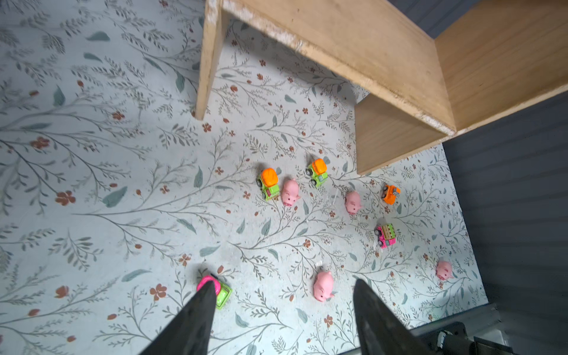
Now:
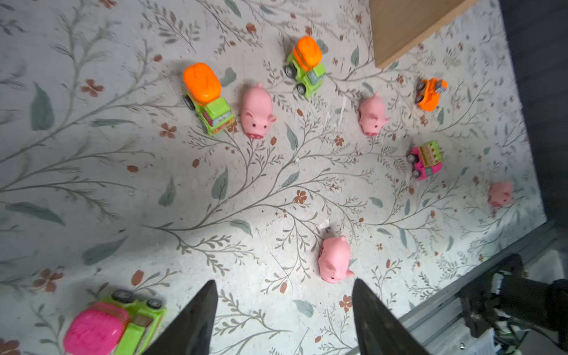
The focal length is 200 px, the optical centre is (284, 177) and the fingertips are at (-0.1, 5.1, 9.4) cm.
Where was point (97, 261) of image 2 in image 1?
[205, 255]
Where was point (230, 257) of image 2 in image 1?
[265, 270]
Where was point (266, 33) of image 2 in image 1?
[298, 151]
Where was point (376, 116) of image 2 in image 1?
[354, 203]
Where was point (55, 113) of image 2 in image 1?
[203, 180]
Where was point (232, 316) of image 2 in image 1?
[261, 306]
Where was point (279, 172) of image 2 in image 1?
[296, 226]
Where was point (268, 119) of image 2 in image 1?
[296, 197]
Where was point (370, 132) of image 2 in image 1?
[351, 212]
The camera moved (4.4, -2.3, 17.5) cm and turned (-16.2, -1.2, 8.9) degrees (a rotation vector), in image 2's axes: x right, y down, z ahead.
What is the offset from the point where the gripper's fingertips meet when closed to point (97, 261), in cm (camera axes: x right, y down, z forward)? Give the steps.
In image 1: (205, 255)
Lens distortion: small
Without the rotation = (205, 255) rotated by (16.2, 1.2, -8.9) degrees = (223, 205)
Disparity in x = 223 − 97 = 126 px
Pixels from centre = 223 − 284 = -61 px
Depth = (focal length × move right − pixels from centre × move ahead) / disparity = (200 × 4.4 − (-61) × 17.5) / 126 = (880 − (-1067.5)) / 126 = 1947.5 / 126 = 15.5 cm
Right of the camera ≈ -14.6 cm
Down from the camera ≈ 6.1 cm
Offset = (right, down, depth) − fingertips = (-14.6, 6.1, 15.5) − (-0.1, 5.1, 9.4) = (-14.5, 1.0, 6.1) cm
Between the fingers? no
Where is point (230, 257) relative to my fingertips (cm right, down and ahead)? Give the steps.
In image 1: (265, 270)
Lens distortion: small
Without the rotation = (265, 270) rotated by (16.2, 1.2, -8.9) degrees = (280, 209)
Disparity in x = 280 − 230 = 50 px
Pixels from centre = 280 − 284 = -4 px
Depth = (focal length × move right − pixels from centre × move ahead) / disparity = (200 × 4.4 − (-4) × 17.5) / 50 = (880 − (-70)) / 50 = 950 / 50 = 19.0 cm
Right of the camera ≈ -5.1 cm
Down from the camera ≈ 7.1 cm
Offset = (right, down, depth) − fingertips = (-5.1, 7.1, 19.0) − (-0.1, 5.1, 9.4) = (-5.0, 2.0, 9.6) cm
Between the fingers? no
